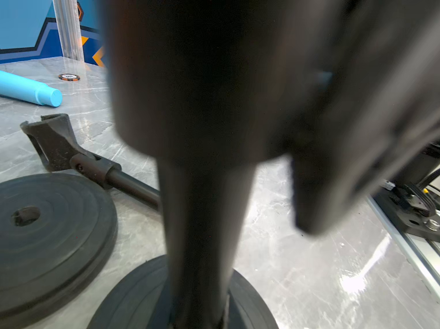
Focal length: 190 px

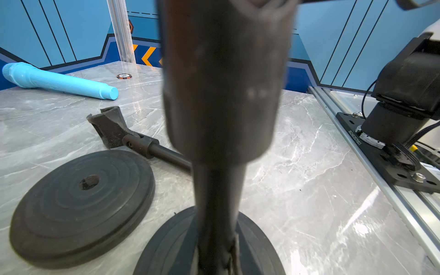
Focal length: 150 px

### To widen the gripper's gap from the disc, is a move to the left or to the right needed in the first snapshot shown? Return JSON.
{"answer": "right"}

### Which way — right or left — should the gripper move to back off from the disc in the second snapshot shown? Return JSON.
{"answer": "right"}

